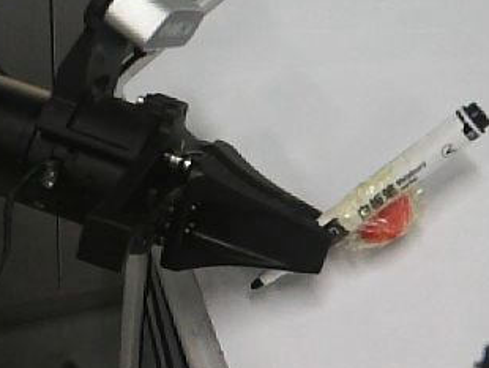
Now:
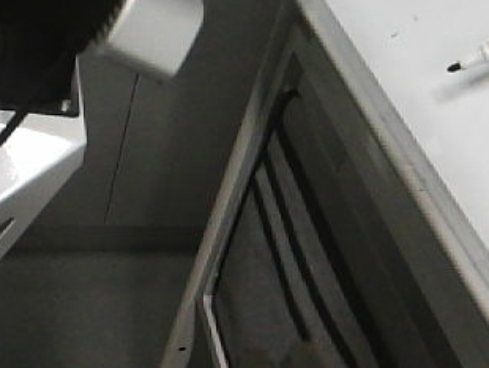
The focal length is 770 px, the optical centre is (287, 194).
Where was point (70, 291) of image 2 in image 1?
out of view
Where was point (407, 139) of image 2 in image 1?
[219, 366]
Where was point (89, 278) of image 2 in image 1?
[52, 351]
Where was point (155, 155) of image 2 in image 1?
hidden
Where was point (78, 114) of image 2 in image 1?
out of view
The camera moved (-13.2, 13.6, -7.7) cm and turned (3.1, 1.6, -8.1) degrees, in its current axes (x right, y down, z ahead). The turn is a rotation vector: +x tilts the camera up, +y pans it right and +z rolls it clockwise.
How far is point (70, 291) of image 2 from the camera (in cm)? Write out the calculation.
Same point in image 1: out of view, so can't triangulate
Depth by eye ~ 142.2 cm
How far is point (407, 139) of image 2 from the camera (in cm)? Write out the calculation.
Same point in image 1: (219, 366)
Lens distortion: small
Without the rotation = (219, 366) rotated by (-3.1, -1.6, 8.1) degrees = (169, 398)
Parallax in y = 398 - 139 = 259 px
Pixels from centre = 398 - 194 = 204 px
Depth = (focal length * move down - pixels from centre * move ahead) / parallax = (770 * 13.6 - 204 * (-7.7)) / 259 = (10472 - (-1570.8)) / 259 = 12042.8 / 259 = 46.5 cm
